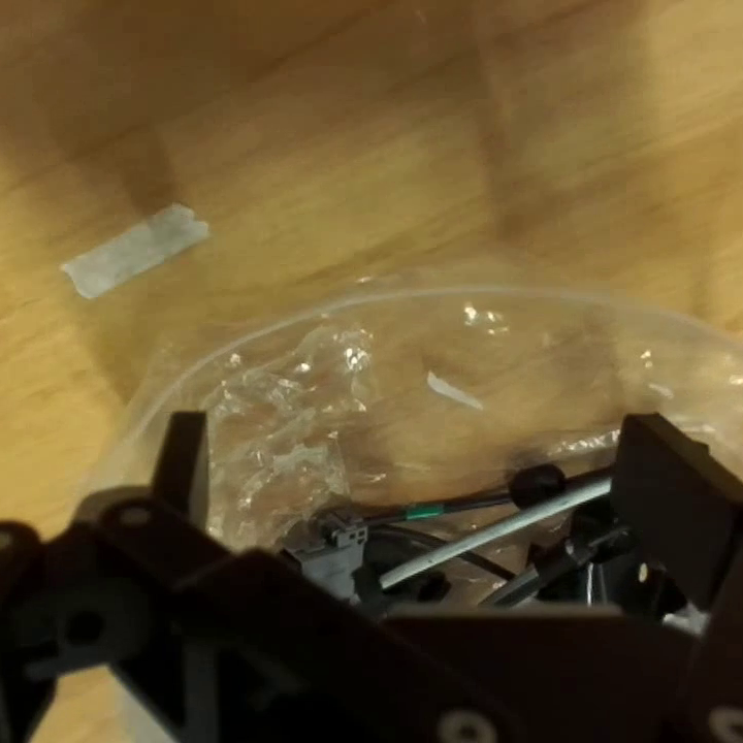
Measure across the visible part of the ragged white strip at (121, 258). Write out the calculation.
Actual size: about 4.0 cm
Edge pixels: (74, 284), (195, 218)
Apparent size = sqrt((195 - 74)^2 + (284 - 218)^2) = 138 px
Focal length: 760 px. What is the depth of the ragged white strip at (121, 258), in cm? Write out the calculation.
Distance = focal length * actual size / apparent size = 760 * 4.0 / 138 = 22.0 cm
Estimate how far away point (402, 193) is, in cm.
21.0
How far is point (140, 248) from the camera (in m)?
0.210
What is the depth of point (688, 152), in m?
0.213
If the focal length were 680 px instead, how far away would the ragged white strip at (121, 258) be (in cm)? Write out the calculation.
Distance = focal length * actual size / apparent size = 680 * 4.0 / 138 = 19.7 cm
